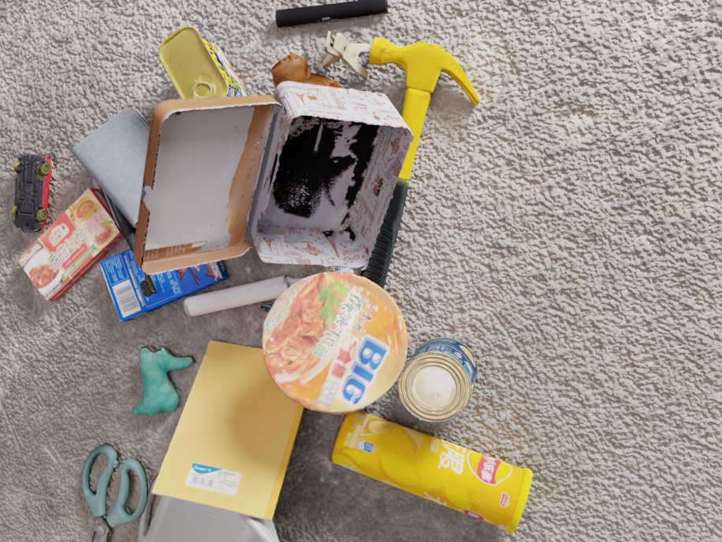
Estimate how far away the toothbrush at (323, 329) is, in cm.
87.1
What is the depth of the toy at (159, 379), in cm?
94.3
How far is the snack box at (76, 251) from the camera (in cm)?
97.4
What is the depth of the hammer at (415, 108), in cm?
81.9
